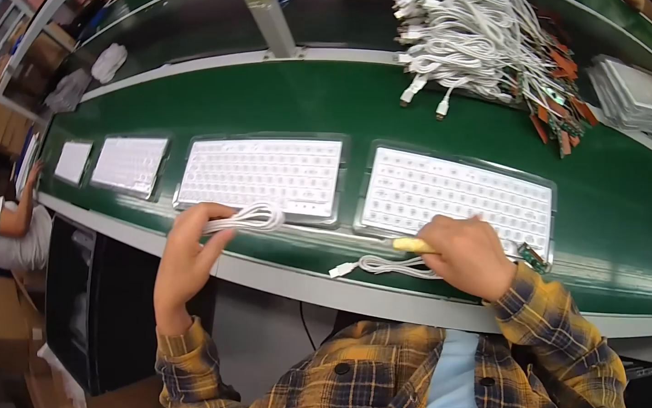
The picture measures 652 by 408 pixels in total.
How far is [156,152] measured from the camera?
0.546m

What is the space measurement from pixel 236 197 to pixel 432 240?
1.058ft

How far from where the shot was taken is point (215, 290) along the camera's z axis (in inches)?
47.93

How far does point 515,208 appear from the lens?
36.7 centimetres

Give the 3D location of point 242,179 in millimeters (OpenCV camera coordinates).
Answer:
(-144, -43, 472)

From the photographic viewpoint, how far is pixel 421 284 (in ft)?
1.263

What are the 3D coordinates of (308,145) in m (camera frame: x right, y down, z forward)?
(-0.031, -0.098, 0.466)

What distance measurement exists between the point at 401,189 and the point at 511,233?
0.613ft

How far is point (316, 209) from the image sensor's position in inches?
17.12

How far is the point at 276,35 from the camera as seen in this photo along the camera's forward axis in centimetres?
46.9

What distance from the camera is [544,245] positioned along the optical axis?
0.342 meters

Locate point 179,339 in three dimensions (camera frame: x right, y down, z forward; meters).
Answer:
(-0.175, 0.153, 0.269)

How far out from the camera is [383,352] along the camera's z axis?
263 mm

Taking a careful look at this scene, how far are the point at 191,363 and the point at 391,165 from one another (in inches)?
15.63

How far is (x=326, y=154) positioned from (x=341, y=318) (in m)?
0.331

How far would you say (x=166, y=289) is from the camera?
0.864 ft
